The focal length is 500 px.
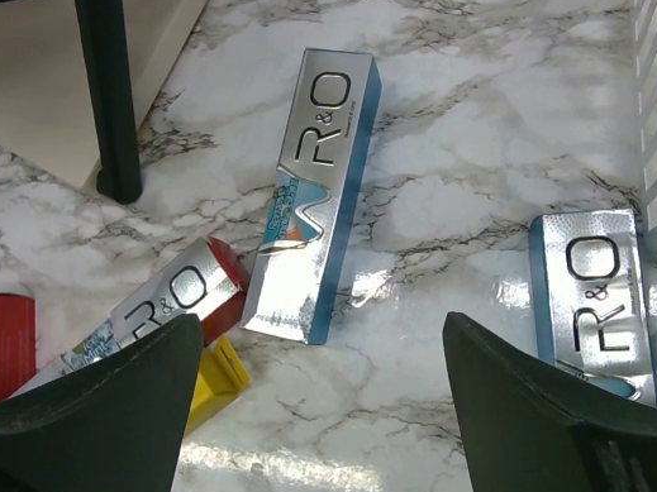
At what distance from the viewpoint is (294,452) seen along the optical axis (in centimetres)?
32.2

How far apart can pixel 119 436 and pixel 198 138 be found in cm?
32.0

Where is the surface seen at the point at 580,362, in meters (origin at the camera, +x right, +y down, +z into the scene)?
(0.130, 0.060, 0.250)

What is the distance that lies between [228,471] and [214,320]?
10.5 centimetres

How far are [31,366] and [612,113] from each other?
0.450 metres

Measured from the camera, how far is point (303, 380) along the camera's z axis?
0.329 meters

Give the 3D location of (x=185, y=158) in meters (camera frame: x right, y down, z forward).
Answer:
(-0.109, -0.067, 0.385)

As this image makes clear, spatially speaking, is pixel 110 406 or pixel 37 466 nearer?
pixel 37 466

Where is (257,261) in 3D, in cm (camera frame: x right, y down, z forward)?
(-4.4, 1.0, 30.9)

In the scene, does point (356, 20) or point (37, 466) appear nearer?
point (37, 466)

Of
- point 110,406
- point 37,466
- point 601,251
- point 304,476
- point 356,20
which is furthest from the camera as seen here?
point 356,20

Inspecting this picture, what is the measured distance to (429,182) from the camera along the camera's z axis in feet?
1.082

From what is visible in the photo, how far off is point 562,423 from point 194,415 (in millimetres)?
289

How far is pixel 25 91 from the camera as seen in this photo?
403 millimetres

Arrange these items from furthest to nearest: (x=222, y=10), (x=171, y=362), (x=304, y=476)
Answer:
(x=222, y=10) → (x=304, y=476) → (x=171, y=362)

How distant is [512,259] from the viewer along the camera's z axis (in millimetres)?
307

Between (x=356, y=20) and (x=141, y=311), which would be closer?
(x=141, y=311)

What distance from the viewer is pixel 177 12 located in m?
0.382

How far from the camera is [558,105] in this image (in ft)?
1.037

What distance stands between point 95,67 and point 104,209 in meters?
0.124

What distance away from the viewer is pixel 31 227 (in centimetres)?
41.3

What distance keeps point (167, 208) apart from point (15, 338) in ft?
0.492

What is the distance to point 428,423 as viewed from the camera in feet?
0.995
